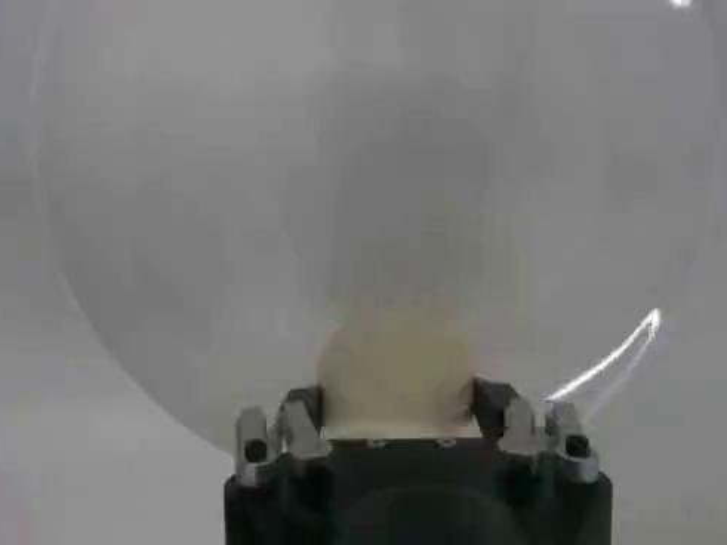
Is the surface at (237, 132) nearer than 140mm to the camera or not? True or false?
False.

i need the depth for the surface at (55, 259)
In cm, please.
24.0cm.

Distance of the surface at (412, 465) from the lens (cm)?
12.7cm.

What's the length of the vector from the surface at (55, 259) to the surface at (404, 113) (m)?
0.185m.

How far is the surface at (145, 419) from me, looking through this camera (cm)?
25.6cm.

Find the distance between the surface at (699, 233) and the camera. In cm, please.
27.0cm.

